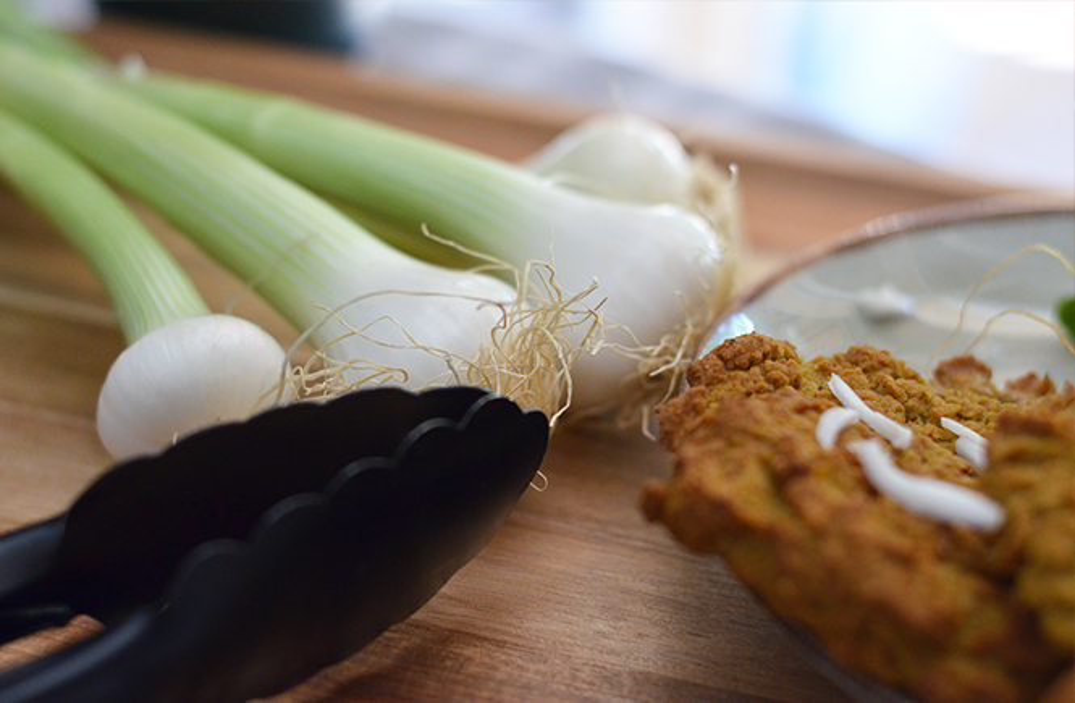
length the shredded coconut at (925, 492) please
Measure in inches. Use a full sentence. At its longest, the shredded coconut at (925, 492) measures roughly 1 in.
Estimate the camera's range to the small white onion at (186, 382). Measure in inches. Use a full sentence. Relative to the camera, the small white onion at (186, 382) sits at a depth of 7 in.
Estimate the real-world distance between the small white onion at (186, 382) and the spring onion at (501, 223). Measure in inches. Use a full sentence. The segment joining the small white onion at (186, 382) and the spring onion at (501, 223) has a length of 3 in.
